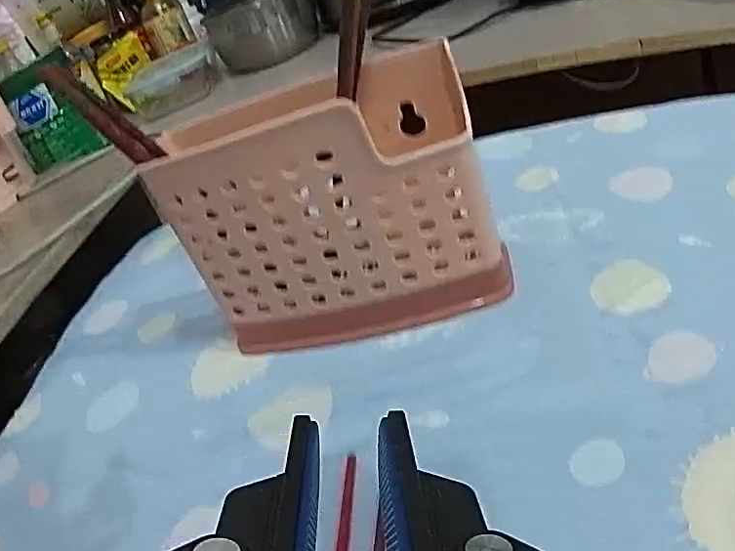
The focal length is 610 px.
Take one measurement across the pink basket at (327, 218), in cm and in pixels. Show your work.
Actual size ~ 16.1 cm
Edges: (288, 89), (363, 337)
Apparent size = sqrt((363 - 288)**2 + (337 - 89)**2) = 259 px
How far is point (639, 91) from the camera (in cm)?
65.8
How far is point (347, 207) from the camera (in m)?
0.328
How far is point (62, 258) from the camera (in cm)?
55.0
